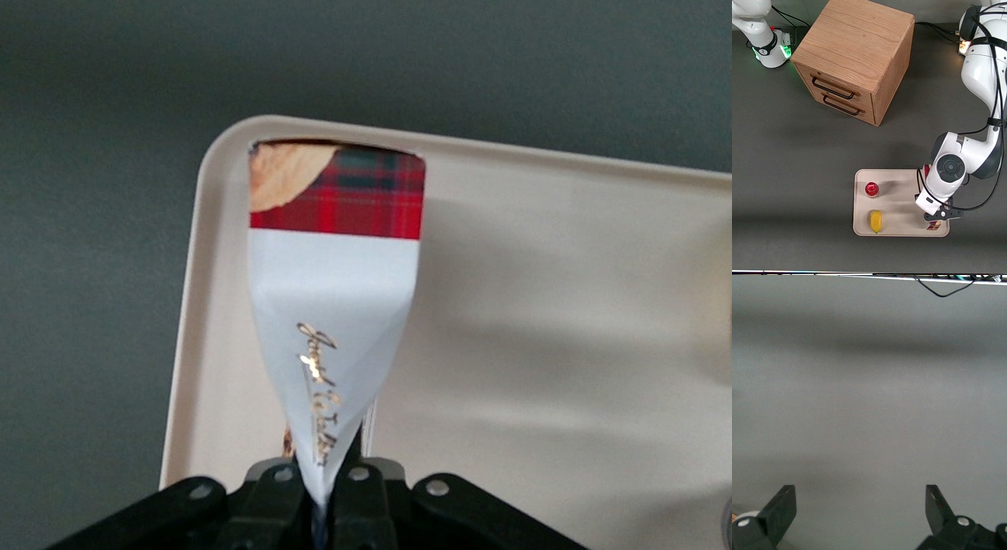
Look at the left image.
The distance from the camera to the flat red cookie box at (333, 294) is 11.6 cm.
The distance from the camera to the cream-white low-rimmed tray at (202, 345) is 23.9 cm.
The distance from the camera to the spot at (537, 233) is 24.0 cm.
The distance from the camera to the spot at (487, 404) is 24.0 cm.
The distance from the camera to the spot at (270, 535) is 8.7 cm.
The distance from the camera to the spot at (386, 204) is 11.7 cm.
